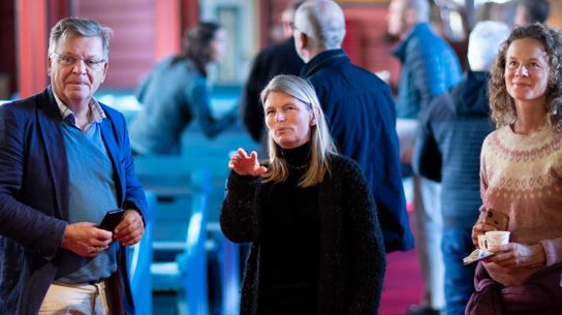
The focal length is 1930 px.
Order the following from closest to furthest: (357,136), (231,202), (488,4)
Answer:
(231,202)
(357,136)
(488,4)

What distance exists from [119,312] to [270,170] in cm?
74

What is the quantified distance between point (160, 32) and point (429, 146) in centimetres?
1723

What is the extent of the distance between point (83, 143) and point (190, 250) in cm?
390

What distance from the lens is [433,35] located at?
10847mm

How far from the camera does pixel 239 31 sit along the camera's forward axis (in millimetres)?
33528

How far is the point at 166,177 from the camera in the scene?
10277 mm

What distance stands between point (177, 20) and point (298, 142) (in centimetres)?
1924

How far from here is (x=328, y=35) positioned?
7614 mm

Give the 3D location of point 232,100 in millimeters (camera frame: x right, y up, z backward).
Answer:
(-562, 664, -22623)

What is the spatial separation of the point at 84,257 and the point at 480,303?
116 cm

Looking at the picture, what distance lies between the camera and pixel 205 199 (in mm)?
9664

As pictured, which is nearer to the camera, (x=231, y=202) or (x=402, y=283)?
(x=231, y=202)

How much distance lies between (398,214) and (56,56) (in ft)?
7.06

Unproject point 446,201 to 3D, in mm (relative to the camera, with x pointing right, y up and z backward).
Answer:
(648, -174, -7555)

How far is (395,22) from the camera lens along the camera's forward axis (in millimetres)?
11269

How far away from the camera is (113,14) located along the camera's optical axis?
28.8m

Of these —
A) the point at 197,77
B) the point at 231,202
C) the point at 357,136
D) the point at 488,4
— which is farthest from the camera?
the point at 488,4

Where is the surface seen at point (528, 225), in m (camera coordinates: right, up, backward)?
(0.71, -0.19, -5.51)

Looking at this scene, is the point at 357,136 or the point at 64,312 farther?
the point at 357,136

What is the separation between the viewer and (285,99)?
5380mm

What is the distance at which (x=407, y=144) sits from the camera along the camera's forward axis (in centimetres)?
1083

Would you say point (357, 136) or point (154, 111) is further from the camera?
point (154, 111)
